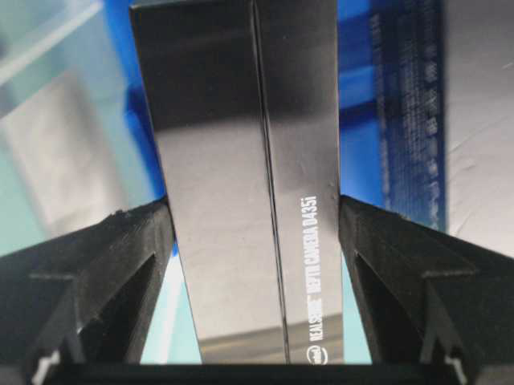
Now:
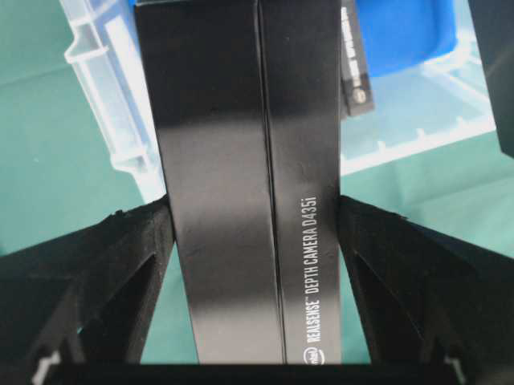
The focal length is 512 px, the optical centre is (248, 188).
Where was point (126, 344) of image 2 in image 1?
on the gripper
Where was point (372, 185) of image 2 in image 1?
hidden
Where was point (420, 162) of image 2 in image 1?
out of view
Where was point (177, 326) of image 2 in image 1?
out of view
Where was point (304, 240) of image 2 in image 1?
moved
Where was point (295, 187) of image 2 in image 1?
moved
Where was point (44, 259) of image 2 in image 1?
on the gripper
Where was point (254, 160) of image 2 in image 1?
moved
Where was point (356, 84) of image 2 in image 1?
out of view
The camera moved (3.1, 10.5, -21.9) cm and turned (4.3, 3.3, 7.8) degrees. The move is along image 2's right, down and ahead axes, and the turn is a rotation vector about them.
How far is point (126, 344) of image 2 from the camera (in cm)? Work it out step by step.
Match in image 1: it moves with the camera, so can't triangulate
Estimated depth: about 12.6 cm
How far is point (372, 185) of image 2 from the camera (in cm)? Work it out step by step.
Match in image 1: hidden, so can't triangulate
Estimated depth: about 56.5 cm
